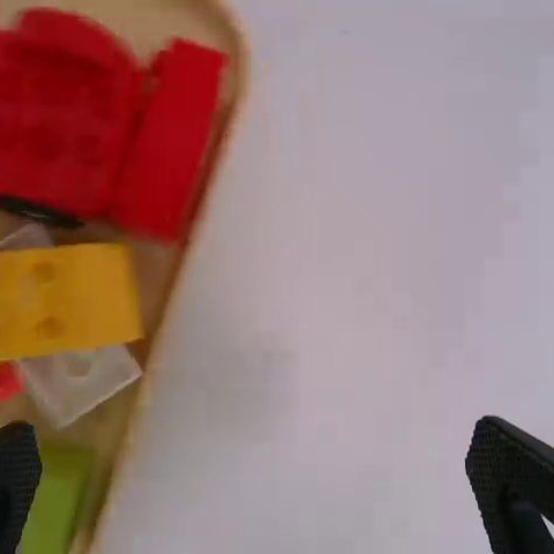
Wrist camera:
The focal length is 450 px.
Carrying the narrow red block at (x=171, y=132) to the green block at (x=53, y=498) means a horizontal move to the left in the frame.
The side of the image the narrow red block at (x=171, y=132) must move toward to reach the four-studded yellow block at (x=37, y=302) is the left.
the on-screen vertical direction for getting the four-studded yellow block at (x=37, y=302) to the green block at (x=53, y=498) is down
The vertical direction in the image that takes the gripper toward the narrow red block at (x=171, y=132) is up.
